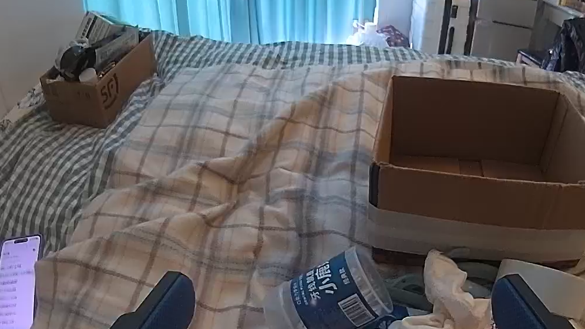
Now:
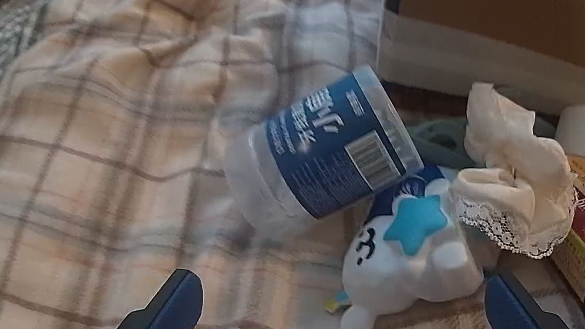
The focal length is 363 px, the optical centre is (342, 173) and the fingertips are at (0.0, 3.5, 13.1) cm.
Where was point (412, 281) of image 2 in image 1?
out of view
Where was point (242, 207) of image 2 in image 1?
out of view
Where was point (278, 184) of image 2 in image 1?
[298, 322]
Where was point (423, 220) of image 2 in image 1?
out of view
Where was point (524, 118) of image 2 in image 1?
[451, 281]
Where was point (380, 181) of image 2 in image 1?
[362, 322]
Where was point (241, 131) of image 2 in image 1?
[273, 282]
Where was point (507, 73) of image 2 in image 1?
[458, 239]
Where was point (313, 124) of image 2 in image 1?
[319, 288]
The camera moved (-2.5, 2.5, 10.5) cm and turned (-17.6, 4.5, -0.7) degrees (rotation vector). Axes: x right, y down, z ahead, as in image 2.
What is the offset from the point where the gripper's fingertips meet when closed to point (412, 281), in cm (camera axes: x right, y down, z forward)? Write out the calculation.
Match in image 1: out of view, so can't triangulate
Depth by eye ≈ 13.1 cm
Right of the camera ≈ 2.6 cm
Down from the camera ≈ 4.1 cm
From the fingertips = (right, down, depth) - fingertips = (2.6, 4.1, 13.1) - (0.0, 3.5, 13.1) = (2.6, 0.6, 0.0) cm
Is that point where the fingertips would close? maybe
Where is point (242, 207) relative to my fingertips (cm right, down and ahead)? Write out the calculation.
Match in image 1: out of view, so can't triangulate
Depth by eye ≈ 16.7 cm
Right of the camera = (x - centre x) × depth / focal length = (242 - 342) × 16.7 / 363 = -4.6 cm
Down from the camera = (y - centre y) × depth / focal length = (207 - 173) × 16.7 / 363 = 1.6 cm
From the fingertips = (right, down, depth) - fingertips = (-4.6, 1.6, 16.7) - (0.0, 3.5, 13.1) = (-4.6, -1.9, 3.6) cm
Is that point where the fingertips would close? no
